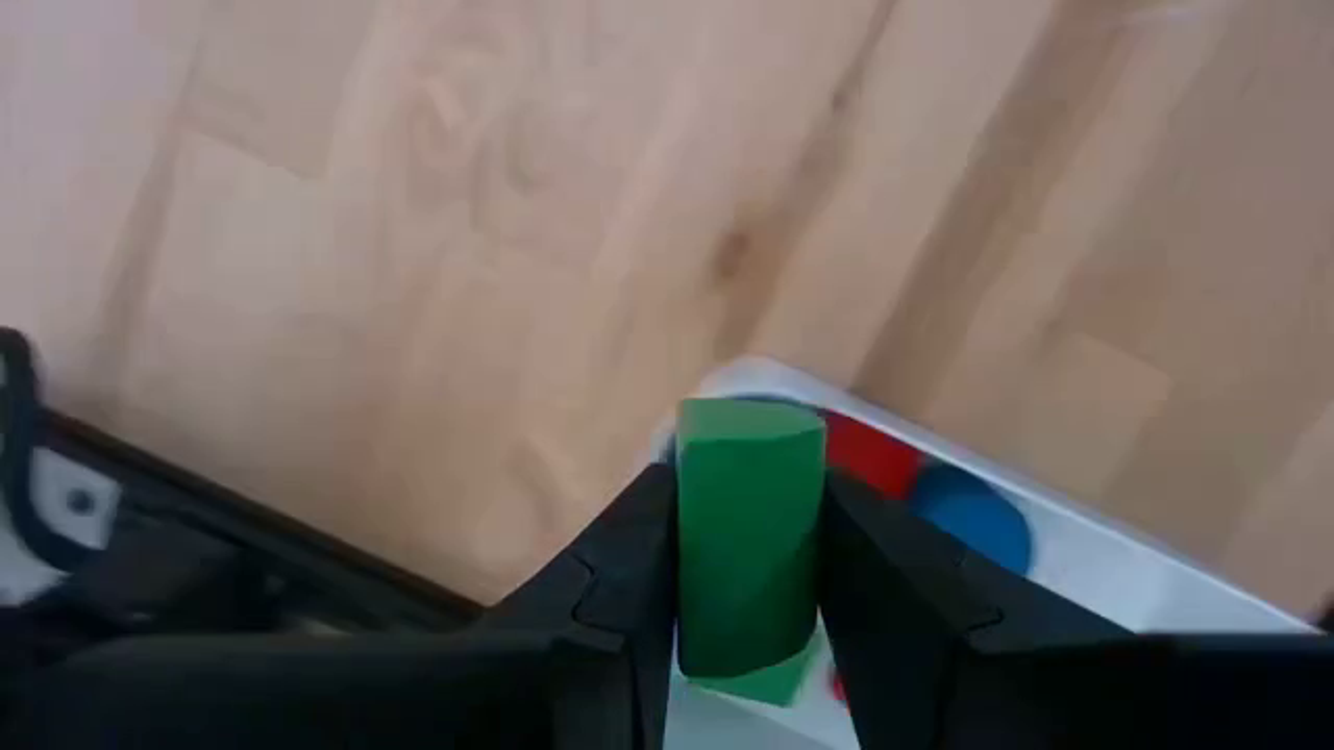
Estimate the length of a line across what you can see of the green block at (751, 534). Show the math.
Actual size ~ 3.8 cm
Endpoints: (751, 401), (751, 671)
Size in the image = 671 - 401 = 270 px
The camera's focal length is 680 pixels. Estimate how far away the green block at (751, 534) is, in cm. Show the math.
Distance = focal length * actual size / size in the image = 680 * 3.8 / 270 = 9.6 cm
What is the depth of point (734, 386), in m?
0.226
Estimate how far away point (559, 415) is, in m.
0.236
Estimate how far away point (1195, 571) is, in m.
0.230
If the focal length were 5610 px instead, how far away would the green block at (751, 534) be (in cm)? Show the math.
Distance = focal length * actual size / size in the image = 5610 * 3.8 / 270 = 79.0 cm
